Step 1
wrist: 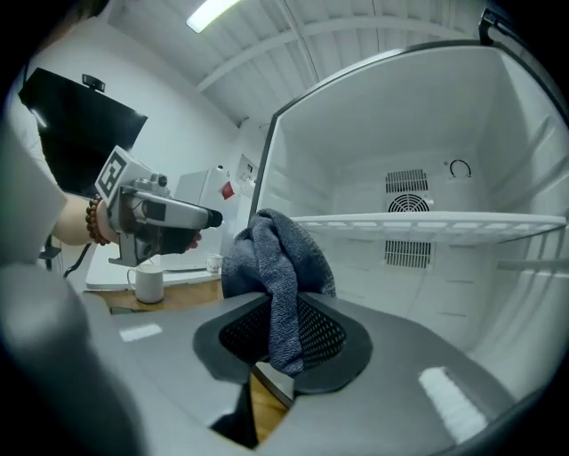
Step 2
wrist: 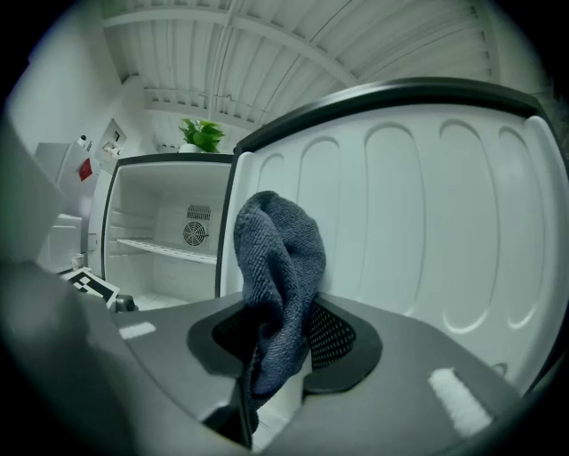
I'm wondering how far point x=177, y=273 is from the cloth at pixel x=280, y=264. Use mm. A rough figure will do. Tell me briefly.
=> About 526 mm, straight-line.
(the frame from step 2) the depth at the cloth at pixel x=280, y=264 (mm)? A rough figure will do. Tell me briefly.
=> The camera is 75 mm from the cloth at pixel x=280, y=264.
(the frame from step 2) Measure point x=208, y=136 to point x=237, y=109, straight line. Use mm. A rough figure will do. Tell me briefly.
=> Straight line: 2178 mm.
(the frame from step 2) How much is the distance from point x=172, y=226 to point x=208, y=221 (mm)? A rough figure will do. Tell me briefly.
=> 148 mm or so.
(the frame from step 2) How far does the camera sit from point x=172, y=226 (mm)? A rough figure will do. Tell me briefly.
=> The camera is 399 mm from point x=172, y=226.
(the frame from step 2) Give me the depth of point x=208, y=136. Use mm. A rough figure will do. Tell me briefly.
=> Somewhere near 319 mm.
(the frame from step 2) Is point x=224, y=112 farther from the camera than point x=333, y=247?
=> yes
